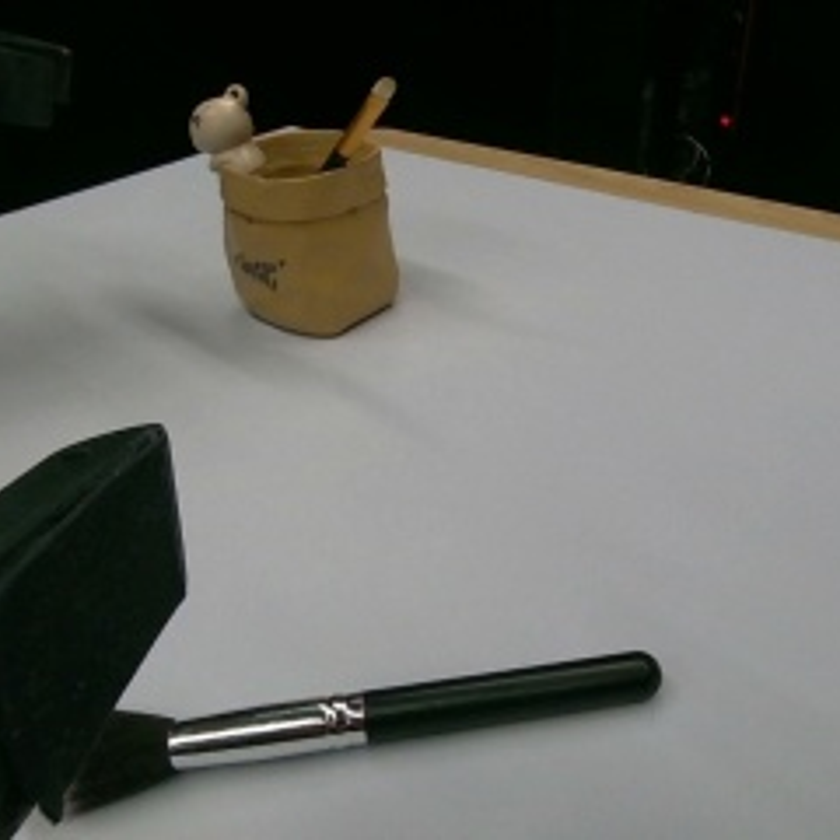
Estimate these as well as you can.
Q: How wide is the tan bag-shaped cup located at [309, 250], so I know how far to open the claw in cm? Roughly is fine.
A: 8
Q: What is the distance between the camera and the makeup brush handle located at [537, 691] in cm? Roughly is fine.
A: 18
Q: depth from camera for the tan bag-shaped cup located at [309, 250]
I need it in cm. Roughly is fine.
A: 33
